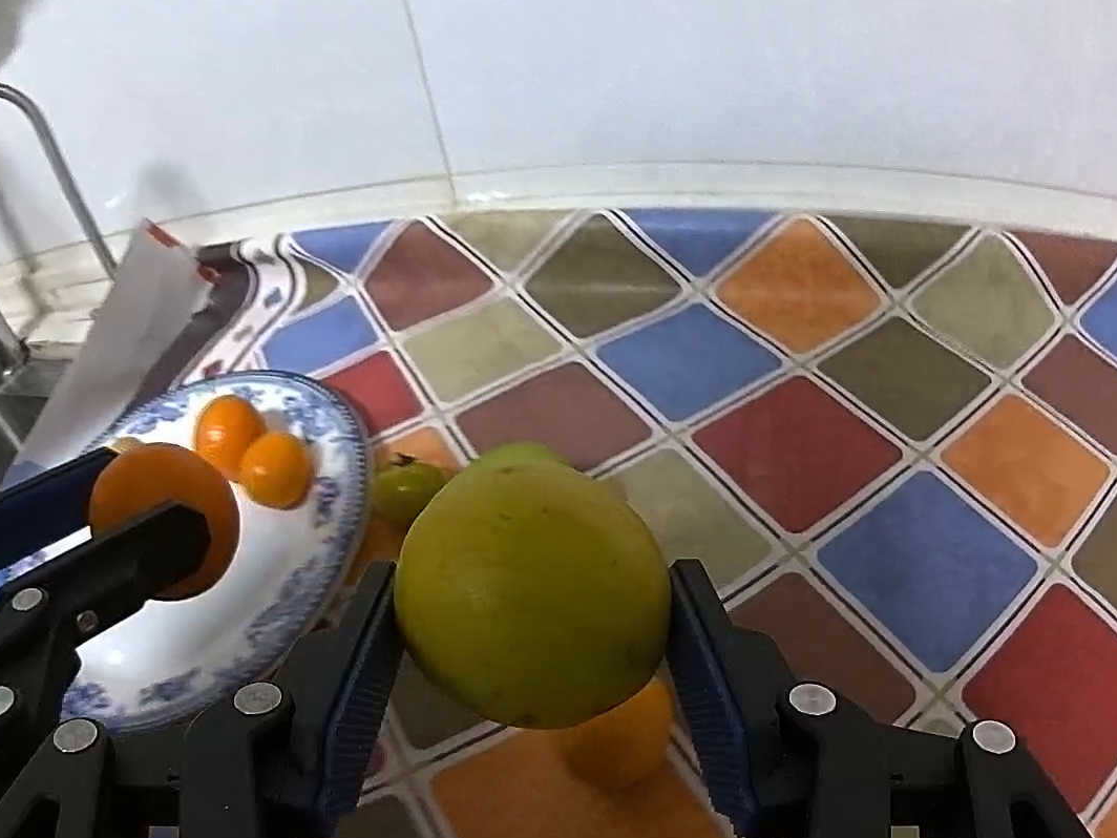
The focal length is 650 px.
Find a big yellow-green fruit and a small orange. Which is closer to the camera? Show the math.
Big yellow-green fruit: pixel (532, 585), depth ≈ 9.7 cm
Small orange: pixel (275, 472), depth ≈ 26.6 cm
Depths: 9.7 < 26.6
Answer: big yellow-green fruit
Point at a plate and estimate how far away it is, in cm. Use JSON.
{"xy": [159, 666], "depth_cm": 21.7}
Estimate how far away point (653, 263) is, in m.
0.344
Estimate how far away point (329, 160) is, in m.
0.390
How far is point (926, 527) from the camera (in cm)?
21.4
